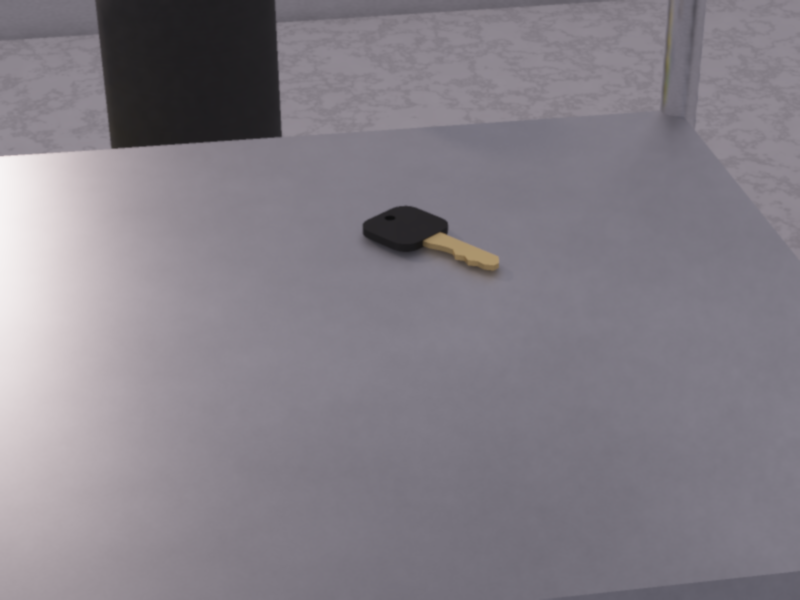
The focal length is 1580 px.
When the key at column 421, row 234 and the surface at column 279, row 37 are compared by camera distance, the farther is the surface at column 279, row 37.
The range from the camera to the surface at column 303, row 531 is 40.8 centimeters.
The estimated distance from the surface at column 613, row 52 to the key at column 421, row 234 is 310.2 centimeters.
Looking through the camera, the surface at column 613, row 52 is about 356.6 centimeters away.
